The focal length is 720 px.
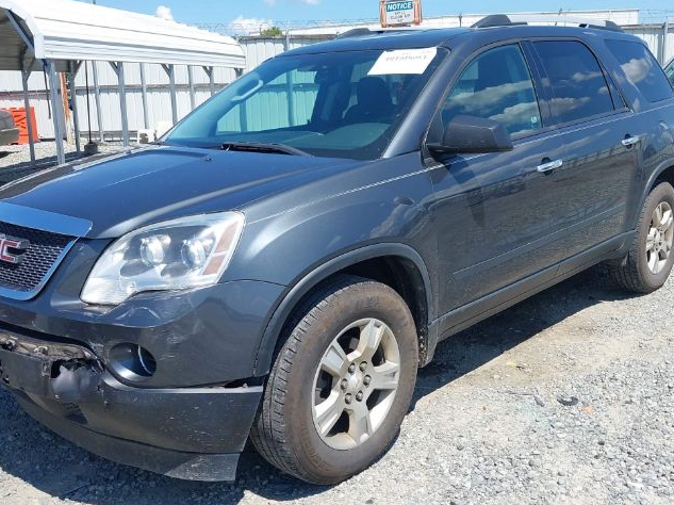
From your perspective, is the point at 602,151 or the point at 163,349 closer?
the point at 163,349

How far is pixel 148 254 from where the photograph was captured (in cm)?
267

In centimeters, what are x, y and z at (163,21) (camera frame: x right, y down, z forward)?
(-383, -509, 1587)

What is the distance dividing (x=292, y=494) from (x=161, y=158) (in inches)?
67.7

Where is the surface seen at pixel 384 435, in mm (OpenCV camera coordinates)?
(217, 820, 3264)

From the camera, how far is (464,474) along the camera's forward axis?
321 cm

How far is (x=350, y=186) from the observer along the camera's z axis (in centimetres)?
304

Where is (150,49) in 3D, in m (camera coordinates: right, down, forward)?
(-3.39, -3.70, 13.14)

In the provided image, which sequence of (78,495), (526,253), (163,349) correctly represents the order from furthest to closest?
(526,253) > (78,495) > (163,349)

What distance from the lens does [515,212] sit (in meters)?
3.80

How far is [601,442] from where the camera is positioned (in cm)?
342

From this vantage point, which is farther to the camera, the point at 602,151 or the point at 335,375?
the point at 602,151

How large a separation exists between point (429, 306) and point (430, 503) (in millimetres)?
877

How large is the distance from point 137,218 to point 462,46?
1965 millimetres

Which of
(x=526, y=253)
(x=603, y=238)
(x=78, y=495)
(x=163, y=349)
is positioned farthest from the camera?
(x=603, y=238)

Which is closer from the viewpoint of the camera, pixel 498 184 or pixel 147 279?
pixel 147 279

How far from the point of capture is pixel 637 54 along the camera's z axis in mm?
5296

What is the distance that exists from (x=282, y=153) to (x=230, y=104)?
3.61ft

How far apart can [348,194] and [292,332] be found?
2.06ft

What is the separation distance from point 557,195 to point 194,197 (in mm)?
2189

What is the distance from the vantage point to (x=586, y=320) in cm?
507

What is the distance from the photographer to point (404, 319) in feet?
10.5

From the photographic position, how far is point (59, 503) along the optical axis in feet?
10.3
